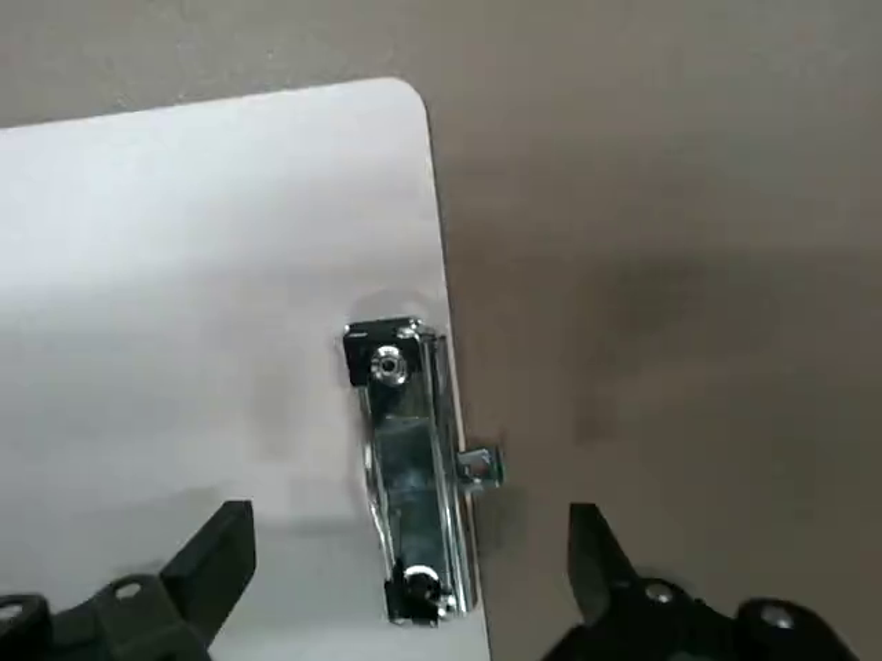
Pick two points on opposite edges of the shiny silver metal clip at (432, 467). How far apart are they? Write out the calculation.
Actual span ≈ 4.0 cm
Edge pixels: (366, 478), (501, 457)
Span in pixels = √((501 − 366)² + (478 − 457)²) = 137 px
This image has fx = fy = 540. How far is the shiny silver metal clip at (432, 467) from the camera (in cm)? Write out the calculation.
Depth = focal length × actual span / span in pixels = 540 × 4.0 / 137 = 15.8 cm
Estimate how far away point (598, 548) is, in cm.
11.3
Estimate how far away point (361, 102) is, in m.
0.136
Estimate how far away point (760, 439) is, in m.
0.159
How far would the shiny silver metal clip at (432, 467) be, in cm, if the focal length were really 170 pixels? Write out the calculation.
Depth = focal length × actual span / span in pixels = 170 × 4.0 / 137 = 5.0 cm
